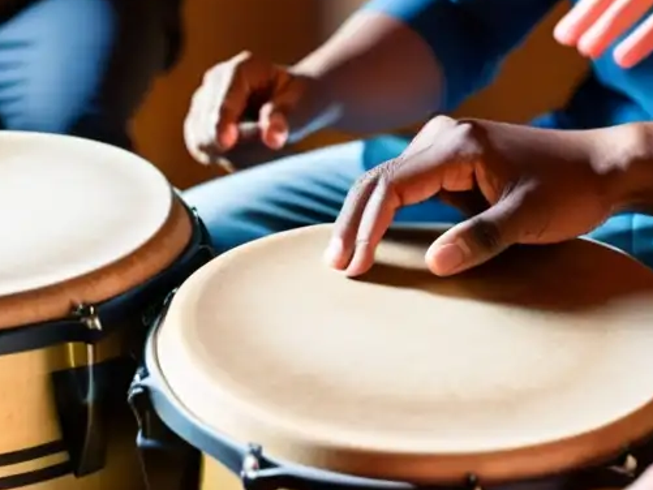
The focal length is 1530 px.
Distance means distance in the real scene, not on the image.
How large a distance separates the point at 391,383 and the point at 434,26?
2.38ft

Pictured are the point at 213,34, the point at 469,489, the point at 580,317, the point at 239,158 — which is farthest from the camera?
the point at 213,34

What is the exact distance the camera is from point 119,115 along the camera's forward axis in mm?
1888

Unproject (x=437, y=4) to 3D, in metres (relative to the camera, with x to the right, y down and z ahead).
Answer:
(0.12, -0.26, 1.66)

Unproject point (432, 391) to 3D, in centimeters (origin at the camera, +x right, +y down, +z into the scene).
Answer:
(7, 10, 100)

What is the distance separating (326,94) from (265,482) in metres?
0.67

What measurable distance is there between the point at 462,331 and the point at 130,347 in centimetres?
27

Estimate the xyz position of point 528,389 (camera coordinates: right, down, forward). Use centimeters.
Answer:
(13, 9, 100)

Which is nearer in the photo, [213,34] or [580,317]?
[580,317]

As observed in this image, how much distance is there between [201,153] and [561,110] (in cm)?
44

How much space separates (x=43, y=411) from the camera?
44.8 inches

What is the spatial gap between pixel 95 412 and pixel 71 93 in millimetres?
774

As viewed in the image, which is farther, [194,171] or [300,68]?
[194,171]

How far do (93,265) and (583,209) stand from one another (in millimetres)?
376

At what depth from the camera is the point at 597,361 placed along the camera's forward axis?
103 cm

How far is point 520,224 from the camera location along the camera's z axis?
1.14 metres

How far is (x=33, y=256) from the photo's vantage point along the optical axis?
116 cm

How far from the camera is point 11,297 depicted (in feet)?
3.59

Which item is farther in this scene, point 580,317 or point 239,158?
point 239,158

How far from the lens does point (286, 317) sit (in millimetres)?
1094

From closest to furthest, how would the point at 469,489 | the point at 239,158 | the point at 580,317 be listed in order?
the point at 469,489, the point at 580,317, the point at 239,158

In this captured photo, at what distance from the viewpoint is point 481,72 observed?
5.60 ft

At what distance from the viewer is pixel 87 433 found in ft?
3.78
